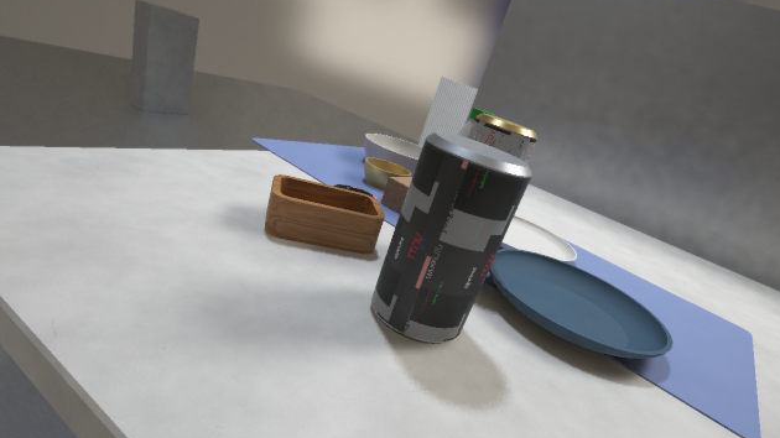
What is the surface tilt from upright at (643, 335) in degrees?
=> 58
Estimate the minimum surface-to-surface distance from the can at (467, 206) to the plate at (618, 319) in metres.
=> 0.048
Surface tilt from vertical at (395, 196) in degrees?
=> 0
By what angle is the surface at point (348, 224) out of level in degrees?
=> 90
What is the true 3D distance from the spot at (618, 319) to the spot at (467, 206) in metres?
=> 0.253
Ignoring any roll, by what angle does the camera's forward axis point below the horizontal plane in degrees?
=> 18
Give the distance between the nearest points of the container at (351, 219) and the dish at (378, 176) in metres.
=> 0.140
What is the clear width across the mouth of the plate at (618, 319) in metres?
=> 0.156
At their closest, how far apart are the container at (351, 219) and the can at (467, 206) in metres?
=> 0.057
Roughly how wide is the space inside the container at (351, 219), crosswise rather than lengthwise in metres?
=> 0.049
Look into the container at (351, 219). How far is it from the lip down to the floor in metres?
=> 0.028
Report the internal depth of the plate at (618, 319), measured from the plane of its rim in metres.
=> 0.018
